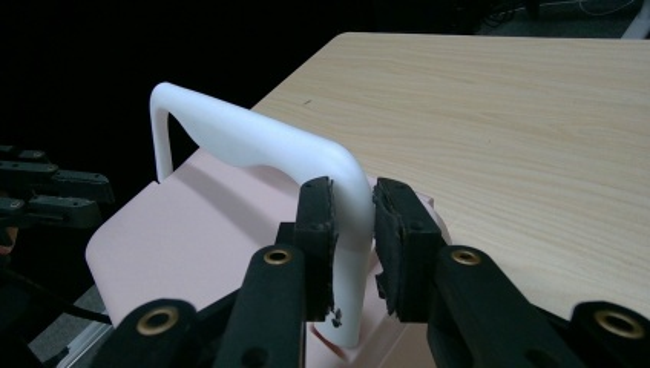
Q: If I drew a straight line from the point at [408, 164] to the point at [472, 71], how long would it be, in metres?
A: 0.186 m
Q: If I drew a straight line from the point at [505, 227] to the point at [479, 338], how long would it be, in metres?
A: 0.281 m
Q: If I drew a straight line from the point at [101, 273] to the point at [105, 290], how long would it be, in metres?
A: 0.015 m
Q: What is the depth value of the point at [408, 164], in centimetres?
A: 38.4 cm
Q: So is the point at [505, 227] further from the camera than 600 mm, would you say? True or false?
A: False
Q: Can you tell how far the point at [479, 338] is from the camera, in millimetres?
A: 50 mm
